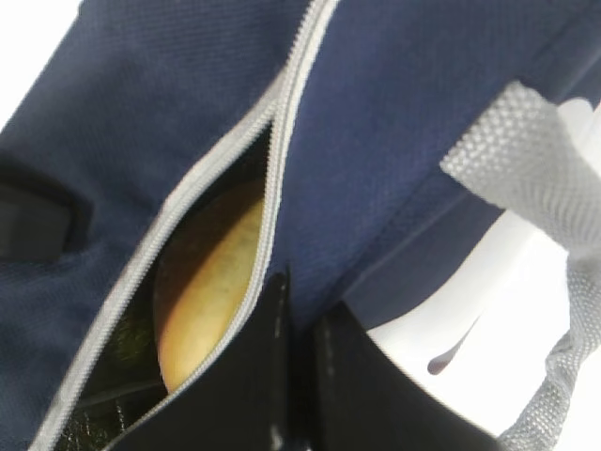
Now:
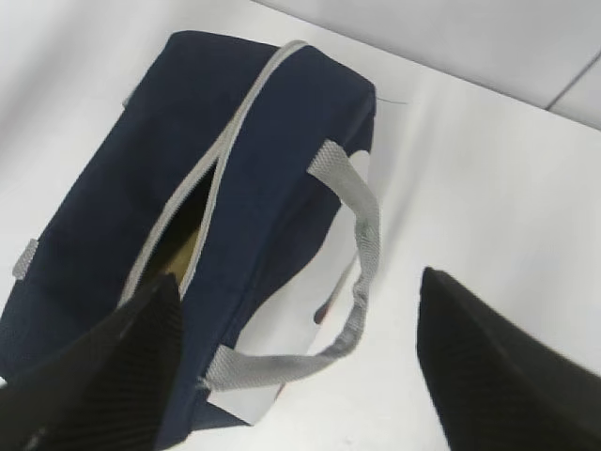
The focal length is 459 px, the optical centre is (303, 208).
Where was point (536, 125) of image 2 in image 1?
out of view
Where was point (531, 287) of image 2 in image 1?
out of view
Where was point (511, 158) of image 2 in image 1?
out of view
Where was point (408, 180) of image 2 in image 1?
out of view
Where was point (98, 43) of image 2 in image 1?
out of view
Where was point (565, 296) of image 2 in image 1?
out of view
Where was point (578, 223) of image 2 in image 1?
out of view
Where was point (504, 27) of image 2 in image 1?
out of view
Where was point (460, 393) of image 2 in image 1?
on the gripper
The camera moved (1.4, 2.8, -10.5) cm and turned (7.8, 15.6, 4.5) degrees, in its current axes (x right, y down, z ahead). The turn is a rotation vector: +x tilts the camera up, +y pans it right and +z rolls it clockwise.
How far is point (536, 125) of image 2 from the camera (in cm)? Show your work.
Same point in image 1: out of view, so can't triangulate
Depth by eye ≈ 41.2 cm
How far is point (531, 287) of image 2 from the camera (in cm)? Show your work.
Same point in image 1: out of view, so can't triangulate
Depth by eye ≈ 38.6 cm
